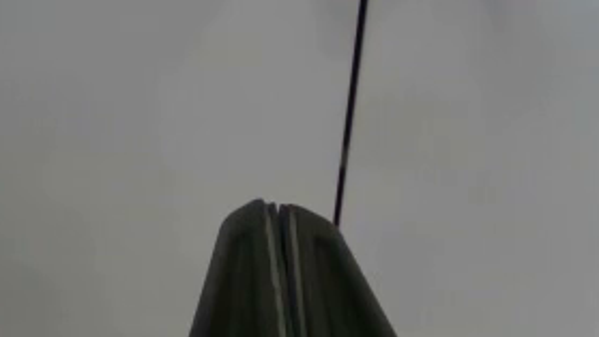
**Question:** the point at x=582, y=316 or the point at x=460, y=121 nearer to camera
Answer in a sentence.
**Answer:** I'd say the point at x=460, y=121.

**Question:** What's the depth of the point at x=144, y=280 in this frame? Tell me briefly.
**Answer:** 57.3 centimeters or so.

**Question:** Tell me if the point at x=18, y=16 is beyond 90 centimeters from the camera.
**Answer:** no

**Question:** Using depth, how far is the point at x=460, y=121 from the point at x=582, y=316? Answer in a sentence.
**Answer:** I'd say 25.7 centimeters.

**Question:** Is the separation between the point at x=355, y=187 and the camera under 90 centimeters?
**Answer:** yes

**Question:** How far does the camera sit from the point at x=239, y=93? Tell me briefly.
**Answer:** Roughly 43.8 centimeters from the viewpoint.

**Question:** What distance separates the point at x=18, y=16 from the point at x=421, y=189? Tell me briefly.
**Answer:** Just about 28.5 centimeters.

